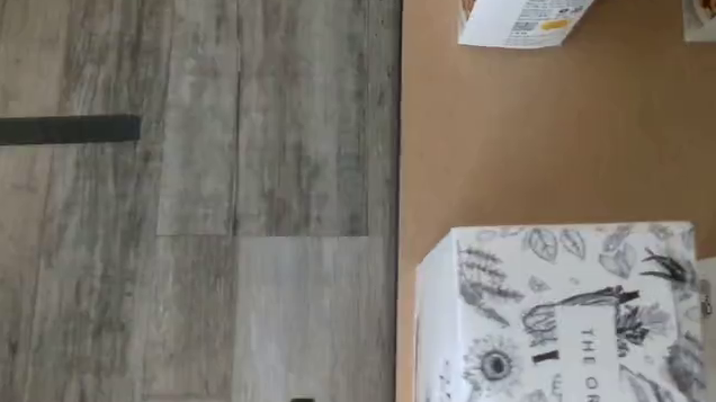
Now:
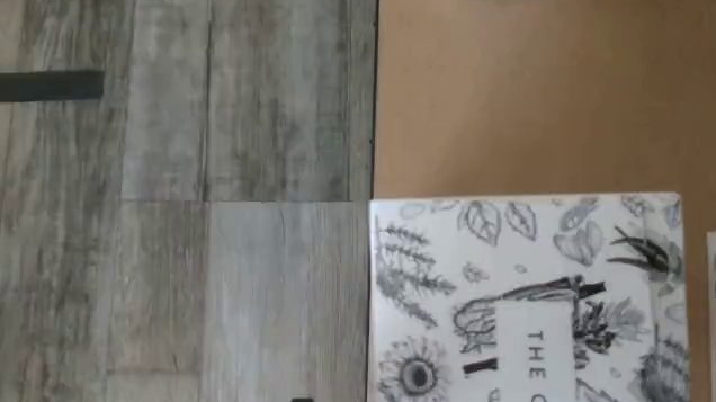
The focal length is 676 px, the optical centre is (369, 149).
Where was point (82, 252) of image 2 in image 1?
[119, 284]
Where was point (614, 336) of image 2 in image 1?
[647, 331]
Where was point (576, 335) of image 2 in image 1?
[619, 331]
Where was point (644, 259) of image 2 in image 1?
[668, 273]
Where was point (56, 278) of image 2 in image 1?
[94, 309]
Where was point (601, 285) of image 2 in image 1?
[636, 293]
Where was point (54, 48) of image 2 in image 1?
[93, 94]
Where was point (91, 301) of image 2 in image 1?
[127, 330]
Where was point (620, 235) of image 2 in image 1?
[649, 254]
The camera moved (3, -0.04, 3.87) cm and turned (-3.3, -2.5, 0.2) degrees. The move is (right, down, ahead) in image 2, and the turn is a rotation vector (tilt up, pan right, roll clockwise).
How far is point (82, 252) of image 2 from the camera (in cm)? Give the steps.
In image 1: (119, 284)
Lens distortion: small
Corrected for the turn = (119, 284) rotated by (3.3, 2.5, -0.2) degrees = (155, 243)
Shift in x = 155 - 82 = 73 px
Pixels from centre = 155 - 369 = -214 px
Depth = (focal length · move right - pixels from centre · move ahead) / shift = (676 · 3 - (-214) · 3.87) / 73 = (2028 - (-828.18)) / 73 = 2856.18 / 73 = 39.1 cm
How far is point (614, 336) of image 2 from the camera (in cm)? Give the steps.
In image 1: (647, 331)
Lens distortion: small
Corrected for the turn = (647, 331) rotated by (3.3, 2.5, -0.2) degrees = (679, 292)
Shift in x = 679 - 614 = 65 px
Pixels from centre = 679 - 369 = 310 px
Depth = (focal length · move right - pixels from centre · move ahead) / shift = (676 · 3 - 310 · 3.87) / 65 = (2028 - 1199.7) / 65 = 828.3 / 65 = 12.7 cm
